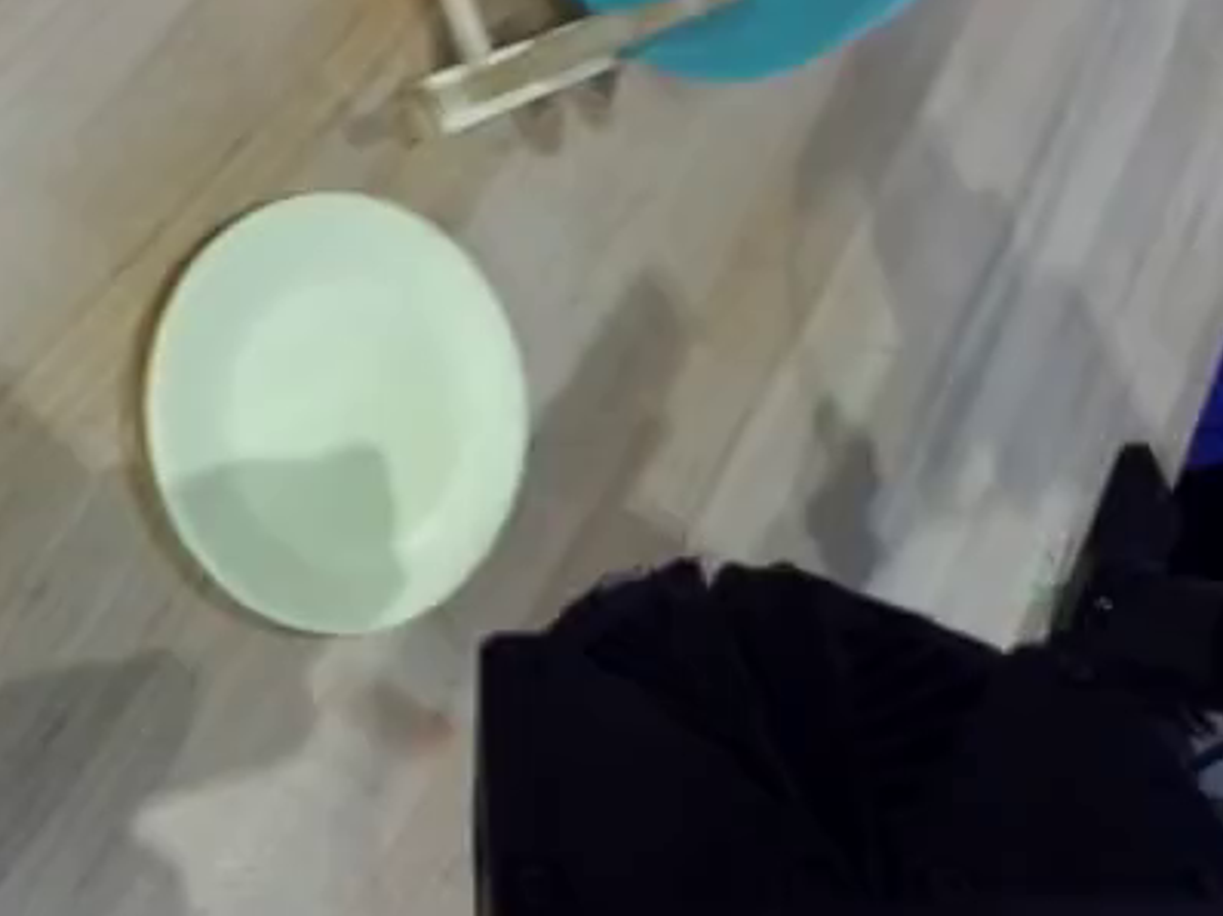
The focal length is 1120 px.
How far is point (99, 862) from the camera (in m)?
0.264
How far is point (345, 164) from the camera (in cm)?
29.8
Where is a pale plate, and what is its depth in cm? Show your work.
Location: (339, 407)
Opposite edges: (334, 192), (334, 634)
Size in the image = 634 - 192 = 442 px
Actual size ≈ 11.5 cm
Depth = focal length · actual size / size in the image = 1120 · 11.5 / 442 = 29.1 cm
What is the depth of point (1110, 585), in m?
0.548
